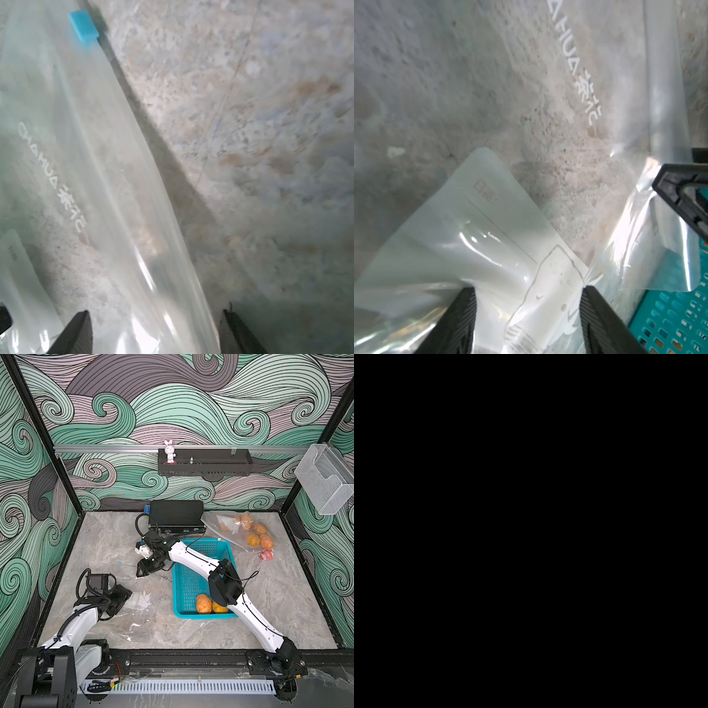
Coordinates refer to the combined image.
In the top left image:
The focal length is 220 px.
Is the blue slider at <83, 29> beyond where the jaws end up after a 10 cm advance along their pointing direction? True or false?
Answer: false
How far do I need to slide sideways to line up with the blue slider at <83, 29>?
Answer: left: 1.3 in
